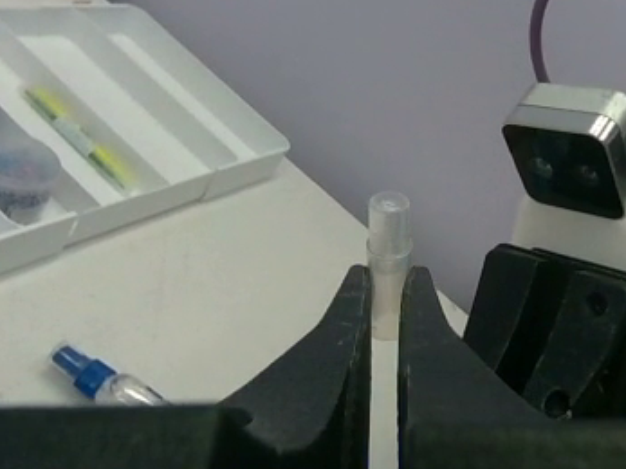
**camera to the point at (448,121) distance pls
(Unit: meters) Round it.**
approx. 0.80 meters

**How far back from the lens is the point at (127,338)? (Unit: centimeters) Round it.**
approx. 55 centimeters

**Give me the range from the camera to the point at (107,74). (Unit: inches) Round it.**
approx. 32 inches

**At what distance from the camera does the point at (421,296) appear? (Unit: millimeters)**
approx. 128 millimeters

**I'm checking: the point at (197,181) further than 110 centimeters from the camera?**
no

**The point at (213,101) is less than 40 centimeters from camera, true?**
no

